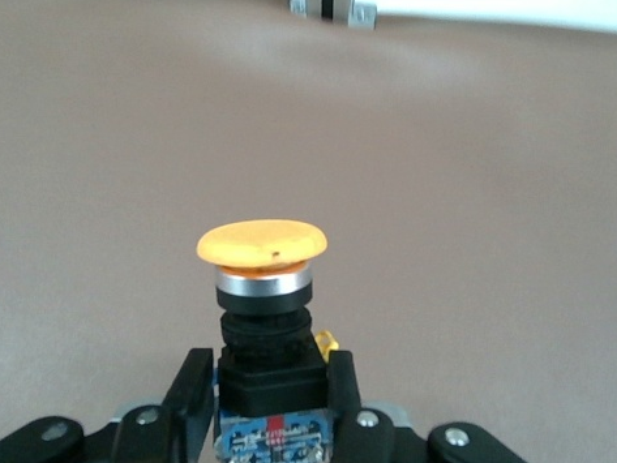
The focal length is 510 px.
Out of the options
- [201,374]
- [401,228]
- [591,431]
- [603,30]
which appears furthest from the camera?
[603,30]

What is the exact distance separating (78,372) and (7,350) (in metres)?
0.051

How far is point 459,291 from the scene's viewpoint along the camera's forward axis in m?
0.332

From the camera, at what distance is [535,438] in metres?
0.291

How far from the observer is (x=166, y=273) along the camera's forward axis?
341 mm

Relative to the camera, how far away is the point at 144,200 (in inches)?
14.45

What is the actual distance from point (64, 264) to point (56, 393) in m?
0.086

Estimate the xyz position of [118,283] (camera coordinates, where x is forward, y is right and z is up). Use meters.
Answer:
(0.338, -0.128, -0.035)

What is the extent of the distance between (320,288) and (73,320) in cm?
16.1

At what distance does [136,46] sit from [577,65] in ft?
1.253

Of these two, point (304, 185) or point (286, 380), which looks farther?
point (304, 185)

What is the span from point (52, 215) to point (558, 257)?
0.356 metres

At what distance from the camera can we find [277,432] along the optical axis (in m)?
0.149

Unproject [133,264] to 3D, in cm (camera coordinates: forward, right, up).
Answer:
(34.4, -11.9, -2.2)

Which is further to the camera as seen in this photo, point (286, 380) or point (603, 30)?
point (603, 30)

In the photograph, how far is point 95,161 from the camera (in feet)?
1.260

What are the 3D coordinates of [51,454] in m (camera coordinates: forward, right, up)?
(0.105, -0.053, -0.046)

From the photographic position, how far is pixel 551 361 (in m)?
0.310

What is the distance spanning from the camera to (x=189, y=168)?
1.243 feet

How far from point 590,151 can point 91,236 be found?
14.70 inches

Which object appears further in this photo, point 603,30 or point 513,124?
point 603,30

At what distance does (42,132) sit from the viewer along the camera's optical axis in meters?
0.399

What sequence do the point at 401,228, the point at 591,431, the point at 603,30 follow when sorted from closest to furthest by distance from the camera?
1. the point at 591,431
2. the point at 401,228
3. the point at 603,30
